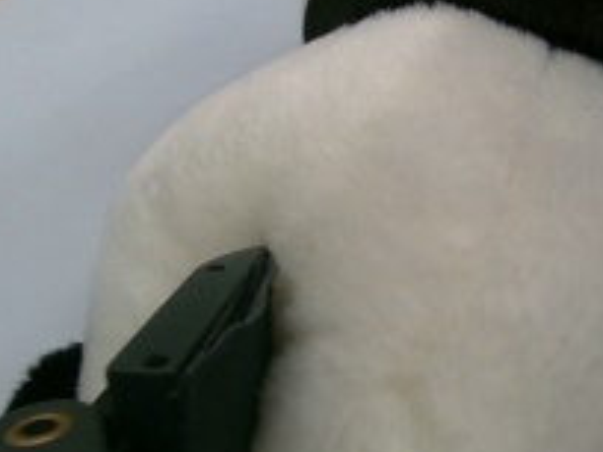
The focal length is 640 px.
Compare the point at x=365, y=385 with the point at x=152, y=31: which one is closer to the camera?
=> the point at x=365, y=385
Is the point at x=302, y=317 further away from the camera than the point at x=39, y=279?
=> no
i need the depth for the point at x=335, y=270
Answer in centimeters.
=> about 11 cm
Need depth of the point at x=297, y=364 from the camera. Answer in centimeters.
=> about 10 cm
what is distance of the point at x=63, y=193 to the camera
Answer in centimeters.
=> about 23 cm
